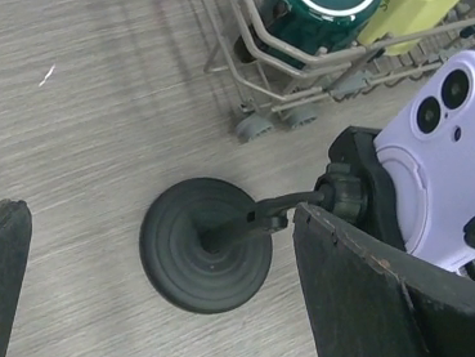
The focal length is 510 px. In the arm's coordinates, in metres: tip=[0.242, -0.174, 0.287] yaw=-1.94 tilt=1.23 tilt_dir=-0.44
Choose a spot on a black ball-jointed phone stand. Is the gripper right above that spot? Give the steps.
Black ball-jointed phone stand: pixel (204, 233)
Spot straight below the gripper: (95, 285)
Gap right in the image ≈ 0.084 m
Gap up in the image ≈ 0.041 m
Image right, in the arm's axes = (cos(yaw), sin(yaw)) = (cos(-1.94), sin(-1.94)) = (-0.361, -0.933)
Image up, in the arm's axes = (-sin(yaw), cos(yaw)) = (0.933, -0.361)
Move = gap right × image right + gap up × image up = 0.084 × (-0.361, -0.933) + 0.041 × (0.933, -0.361) = (0.008, -0.093) m
New position = tip + move = (0.242, -0.174) + (0.008, -0.093) = (0.250, -0.267) m
Length of the move = √(0.008² + (-0.093)²) = 0.093 m
Lined up (within 0.02 m)? 0.093 ≥ 0.02, so no
